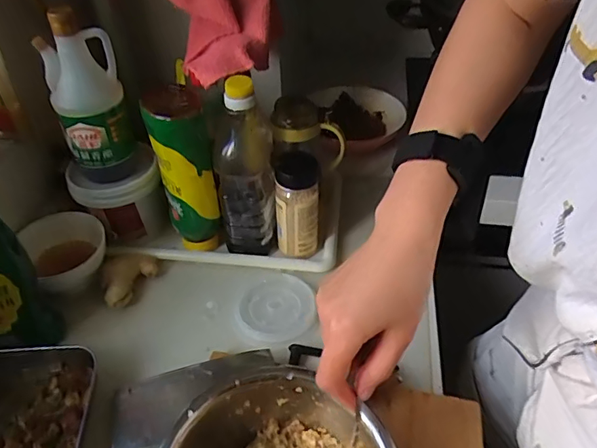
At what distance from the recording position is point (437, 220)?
1.122ft

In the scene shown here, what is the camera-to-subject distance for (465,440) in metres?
0.484

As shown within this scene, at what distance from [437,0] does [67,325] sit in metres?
0.828

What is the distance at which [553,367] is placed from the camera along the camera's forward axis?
0.410 meters

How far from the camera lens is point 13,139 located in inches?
26.62

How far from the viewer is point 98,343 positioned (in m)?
0.606

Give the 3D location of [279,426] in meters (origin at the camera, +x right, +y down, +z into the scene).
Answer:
(-0.019, 0.200, 0.476)

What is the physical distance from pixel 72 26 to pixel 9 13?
0.639 feet

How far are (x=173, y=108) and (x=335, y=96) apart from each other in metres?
0.515

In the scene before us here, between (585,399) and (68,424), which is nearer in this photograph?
(585,399)

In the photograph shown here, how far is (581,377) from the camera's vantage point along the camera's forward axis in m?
0.382

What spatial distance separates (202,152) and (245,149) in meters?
0.070

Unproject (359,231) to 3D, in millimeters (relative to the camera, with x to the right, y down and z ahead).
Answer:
(91, 12, 734)

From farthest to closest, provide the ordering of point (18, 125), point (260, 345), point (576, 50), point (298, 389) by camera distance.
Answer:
point (18, 125) → point (260, 345) → point (298, 389) → point (576, 50)

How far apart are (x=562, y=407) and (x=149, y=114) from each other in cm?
49.8

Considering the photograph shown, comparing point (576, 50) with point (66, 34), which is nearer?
point (576, 50)

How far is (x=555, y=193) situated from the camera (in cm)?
30.9

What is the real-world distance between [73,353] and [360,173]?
53.6cm

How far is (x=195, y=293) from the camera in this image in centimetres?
65.9

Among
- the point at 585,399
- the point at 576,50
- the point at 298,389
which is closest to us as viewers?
the point at 576,50

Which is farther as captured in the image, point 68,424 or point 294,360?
point 294,360

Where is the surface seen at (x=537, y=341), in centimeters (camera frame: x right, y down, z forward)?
(21.2, 10.4, 44.2)

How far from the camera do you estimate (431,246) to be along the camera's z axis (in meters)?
0.339
